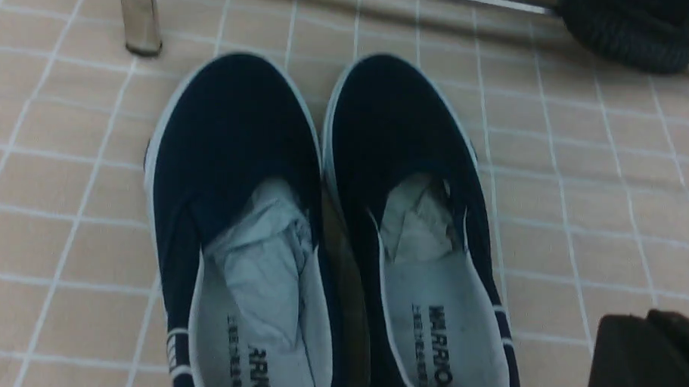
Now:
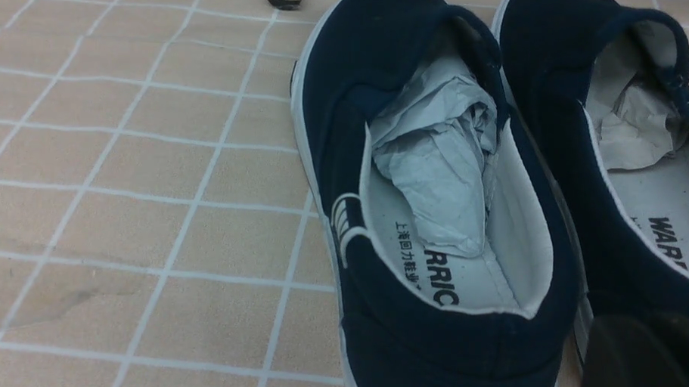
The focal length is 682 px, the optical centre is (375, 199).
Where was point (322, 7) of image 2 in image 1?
[179, 59]
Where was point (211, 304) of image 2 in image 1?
[69, 386]
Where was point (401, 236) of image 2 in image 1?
[230, 330]
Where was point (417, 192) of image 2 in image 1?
[245, 293]
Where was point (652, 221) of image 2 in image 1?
[431, 309]
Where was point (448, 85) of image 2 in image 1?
[273, 207]
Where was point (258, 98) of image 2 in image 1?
[114, 166]
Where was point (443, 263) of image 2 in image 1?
[262, 356]
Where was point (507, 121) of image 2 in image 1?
[316, 247]
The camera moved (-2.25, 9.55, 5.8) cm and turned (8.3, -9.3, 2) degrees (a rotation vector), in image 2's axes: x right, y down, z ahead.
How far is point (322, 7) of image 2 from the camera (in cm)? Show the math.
In image 1: (179, 59)
Lens distortion: small
Without the rotation = (179, 59) rotated by (-8.3, 9.3, -2) degrees = (294, 167)
Shift in y = 167 - 7 = 160 px
Pixels from centre = 167 - 199 = -32 px
Depth = (focal length × move down - pixels from centre × move ahead) / shift = (682 × 9.55 - (-32) × 5.8) / 160 = (6513.1 - (-185.6)) / 160 = 6698.7 / 160 = 41.9 cm
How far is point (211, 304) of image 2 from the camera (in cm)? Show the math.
In image 1: (69, 386)
Lens distortion: small
Without the rotation = (69, 386) rotated by (-8.3, 9.3, -2) degrees = (190, 492)
Shift in y = 492 - 304 = 188 px
Pixels from centre = 492 - 199 = 293 px
Depth = (focal length × move down - pixels from centre × move ahead) / shift = (682 × 9.55 - 293 × 5.8) / 188 = (6513.1 - 1699.4) / 188 = 4813.7 / 188 = 25.6 cm
